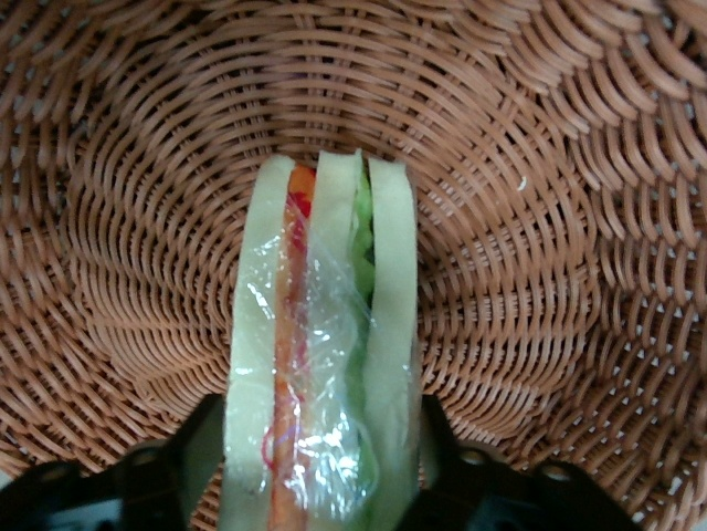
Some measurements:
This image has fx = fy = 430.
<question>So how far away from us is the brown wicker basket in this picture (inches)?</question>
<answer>The depth is 5.4 inches.</answer>
